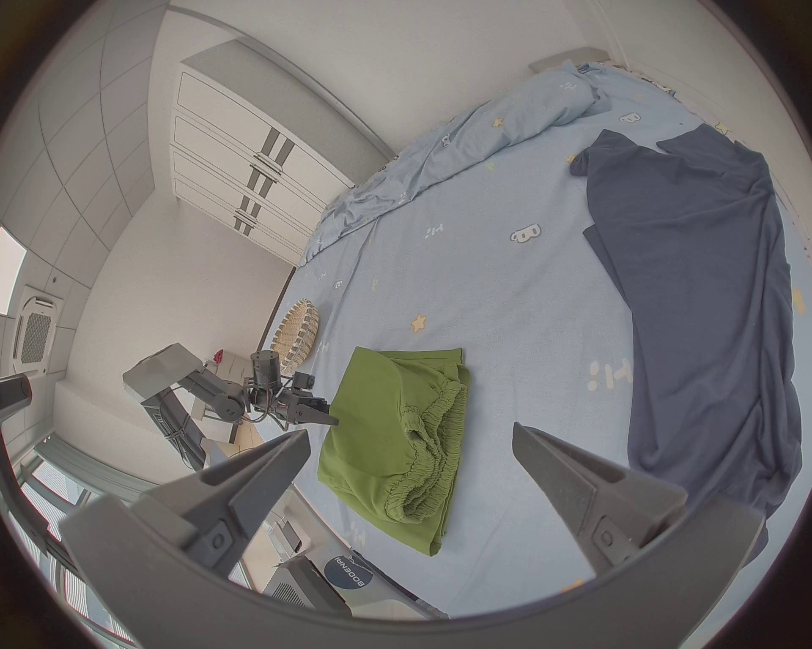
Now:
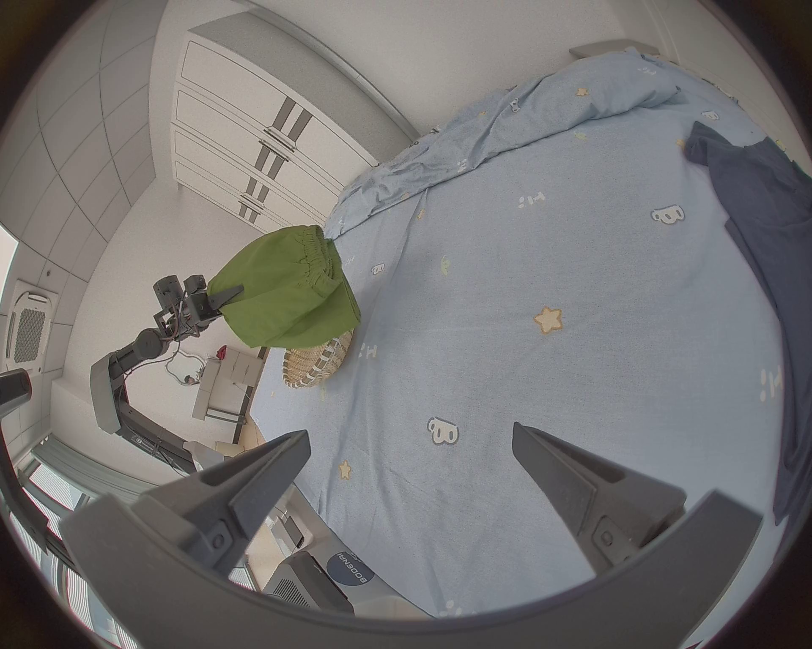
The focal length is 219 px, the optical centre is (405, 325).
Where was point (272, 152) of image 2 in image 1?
[261, 175]
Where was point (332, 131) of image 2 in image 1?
[313, 157]
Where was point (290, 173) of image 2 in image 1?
[279, 193]
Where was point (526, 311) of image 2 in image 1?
[408, 316]
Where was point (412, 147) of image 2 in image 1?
[377, 173]
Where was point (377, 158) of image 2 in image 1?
[354, 181]
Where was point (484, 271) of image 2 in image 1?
[393, 288]
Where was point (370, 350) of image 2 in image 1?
[324, 346]
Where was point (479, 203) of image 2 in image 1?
[404, 233]
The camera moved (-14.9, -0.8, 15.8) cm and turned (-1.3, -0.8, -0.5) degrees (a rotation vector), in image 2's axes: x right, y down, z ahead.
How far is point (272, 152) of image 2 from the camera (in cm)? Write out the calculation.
Same point in image 1: (261, 175)
Lens distortion: too large to triangulate
Estimated depth ≈ 106.2 cm
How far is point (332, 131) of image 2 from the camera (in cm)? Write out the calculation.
Same point in image 1: (313, 157)
Lens distortion: too large to triangulate
Estimated depth ≈ 91.9 cm
